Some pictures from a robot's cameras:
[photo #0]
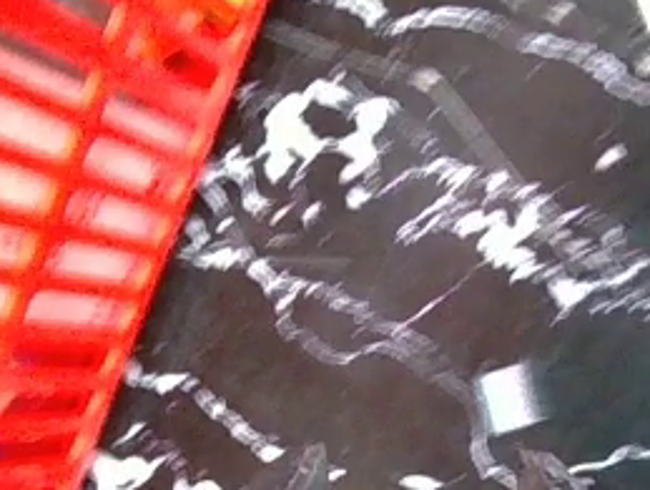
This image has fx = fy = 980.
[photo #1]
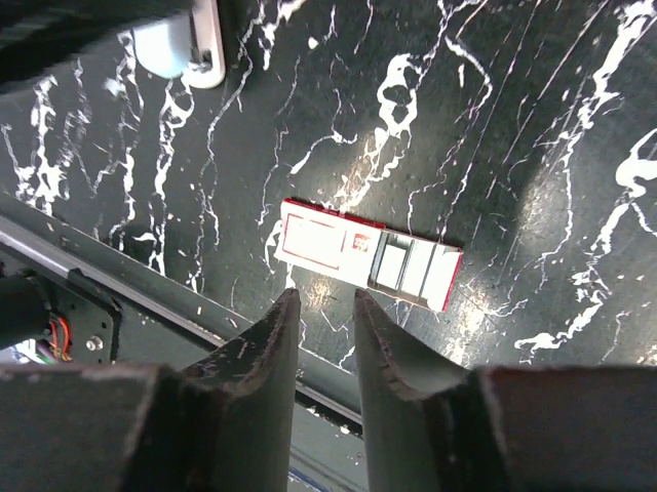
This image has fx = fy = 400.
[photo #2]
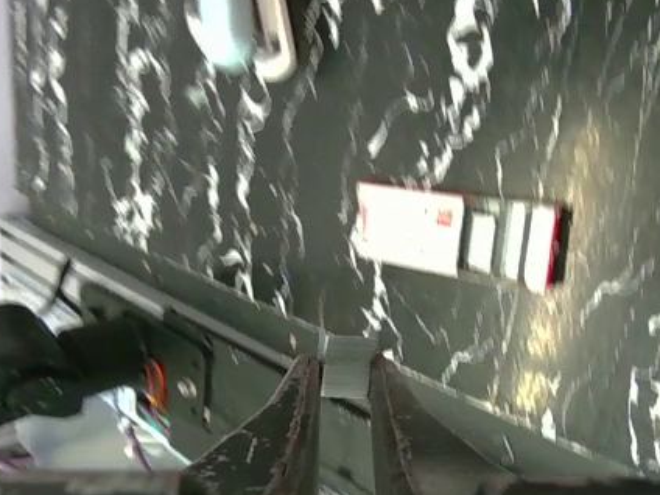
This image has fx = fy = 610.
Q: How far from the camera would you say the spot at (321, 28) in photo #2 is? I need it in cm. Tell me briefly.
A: Depth: 36.6 cm.
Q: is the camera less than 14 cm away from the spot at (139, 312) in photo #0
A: No.
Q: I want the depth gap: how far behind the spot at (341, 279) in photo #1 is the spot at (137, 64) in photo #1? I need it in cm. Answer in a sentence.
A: The spot at (137, 64) in photo #1 is farther by 4.1 cm.
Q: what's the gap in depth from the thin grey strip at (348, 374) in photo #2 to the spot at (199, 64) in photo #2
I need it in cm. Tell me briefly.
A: Approximately 30.3 cm.
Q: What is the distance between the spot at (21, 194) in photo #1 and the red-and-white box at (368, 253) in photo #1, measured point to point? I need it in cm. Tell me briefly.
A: About 34.8 cm, straight-line.
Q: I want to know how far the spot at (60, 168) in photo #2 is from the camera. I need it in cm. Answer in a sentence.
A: That's 61.2 cm.
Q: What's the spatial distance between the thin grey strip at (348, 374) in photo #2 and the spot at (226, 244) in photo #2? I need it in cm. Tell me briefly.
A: Around 31.8 cm.
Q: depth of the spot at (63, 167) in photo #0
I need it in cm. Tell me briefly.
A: Roughly 25.8 cm.
